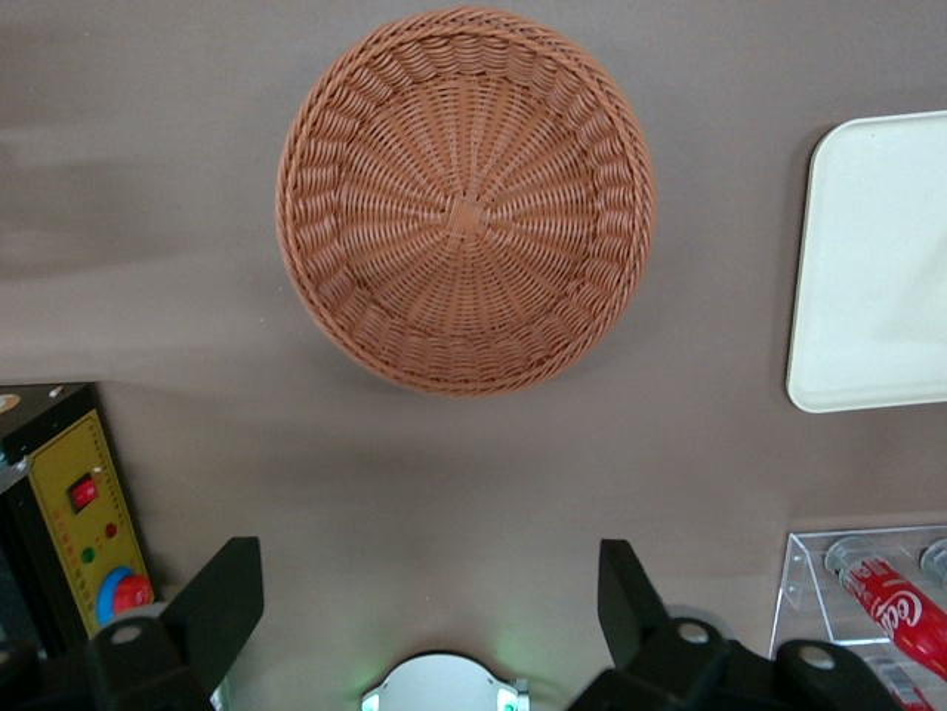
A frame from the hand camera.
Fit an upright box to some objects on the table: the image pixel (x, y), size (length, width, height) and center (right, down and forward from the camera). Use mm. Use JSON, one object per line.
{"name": "round wicker basket", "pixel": [465, 200], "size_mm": [281, 281, 60], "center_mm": [-7, -112, 471]}

